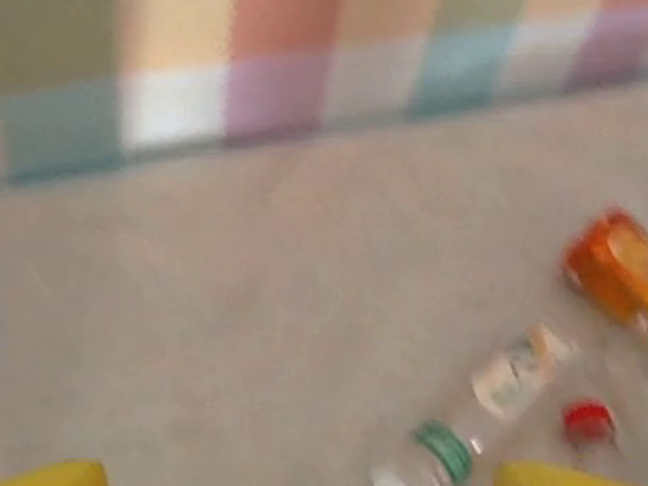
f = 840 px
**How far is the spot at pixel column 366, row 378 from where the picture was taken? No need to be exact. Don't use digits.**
fifty-eight centimetres

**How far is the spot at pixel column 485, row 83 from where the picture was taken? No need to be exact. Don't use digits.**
seventy-eight centimetres

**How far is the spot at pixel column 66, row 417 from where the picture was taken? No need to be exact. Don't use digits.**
fifty-three centimetres

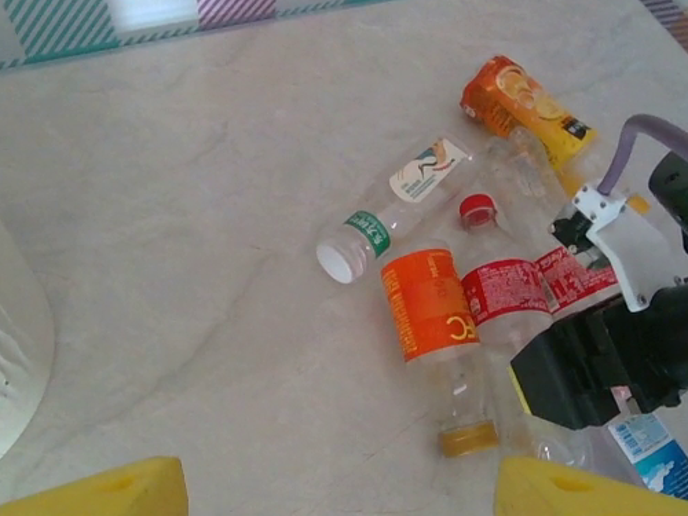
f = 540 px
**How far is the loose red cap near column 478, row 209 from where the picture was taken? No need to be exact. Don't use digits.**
forty-eight centimetres

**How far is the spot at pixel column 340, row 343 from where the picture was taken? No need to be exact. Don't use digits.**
forty-three centimetres

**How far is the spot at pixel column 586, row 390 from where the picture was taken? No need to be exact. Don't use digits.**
thirty-one centimetres

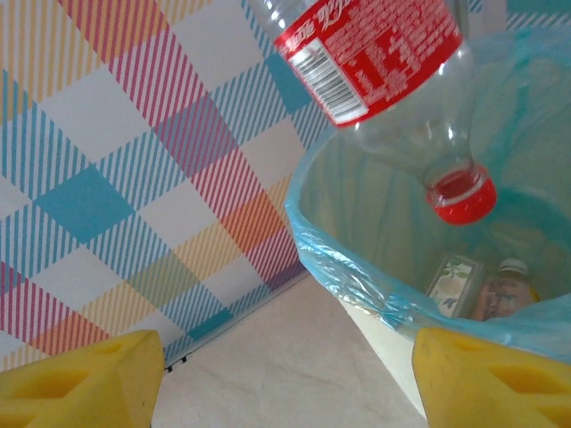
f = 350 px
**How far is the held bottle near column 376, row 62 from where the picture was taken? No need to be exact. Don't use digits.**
twelve centimetres

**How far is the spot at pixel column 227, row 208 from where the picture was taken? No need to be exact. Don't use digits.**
fifty-five centimetres

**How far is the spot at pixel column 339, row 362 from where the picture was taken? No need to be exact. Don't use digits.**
forty-nine centimetres

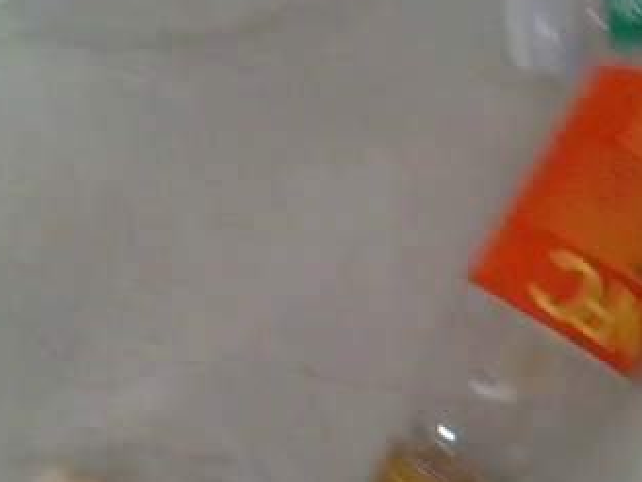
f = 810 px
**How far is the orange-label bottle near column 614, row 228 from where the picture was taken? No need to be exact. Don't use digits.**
twenty-two centimetres

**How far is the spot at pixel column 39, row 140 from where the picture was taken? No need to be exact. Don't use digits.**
thirty-seven centimetres

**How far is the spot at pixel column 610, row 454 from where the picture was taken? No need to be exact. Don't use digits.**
twenty-six centimetres

